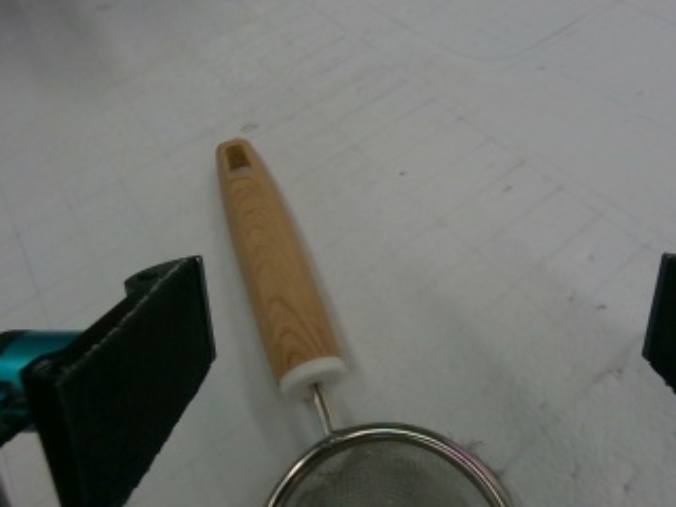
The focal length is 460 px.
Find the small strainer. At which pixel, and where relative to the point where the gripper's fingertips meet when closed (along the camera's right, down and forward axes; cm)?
(284,286), offset (-3.6, 0.4, 3.8)

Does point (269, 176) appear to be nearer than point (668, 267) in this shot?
No

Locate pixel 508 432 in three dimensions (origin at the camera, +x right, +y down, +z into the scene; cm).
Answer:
(4.9, 5.1, 12.8)

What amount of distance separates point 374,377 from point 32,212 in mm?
174

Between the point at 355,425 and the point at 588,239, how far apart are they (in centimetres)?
10.5

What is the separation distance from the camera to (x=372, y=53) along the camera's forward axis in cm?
24.6

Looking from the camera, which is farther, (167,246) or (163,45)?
(163,45)

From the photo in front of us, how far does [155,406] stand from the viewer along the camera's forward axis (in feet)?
0.247

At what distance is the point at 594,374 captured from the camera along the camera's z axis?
0.434 ft

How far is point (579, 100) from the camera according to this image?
20.0 centimetres

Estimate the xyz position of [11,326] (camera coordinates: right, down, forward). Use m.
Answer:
(-0.121, 0.027, 0.181)

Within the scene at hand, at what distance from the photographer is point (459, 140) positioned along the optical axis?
0.198 meters

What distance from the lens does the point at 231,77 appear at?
25.3 centimetres

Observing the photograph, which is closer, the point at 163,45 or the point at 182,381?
the point at 182,381

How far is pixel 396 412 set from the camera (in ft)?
0.449

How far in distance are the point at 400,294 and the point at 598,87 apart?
5.59 inches

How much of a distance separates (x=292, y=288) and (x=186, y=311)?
0.063 m

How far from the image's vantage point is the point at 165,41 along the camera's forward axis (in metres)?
0.286
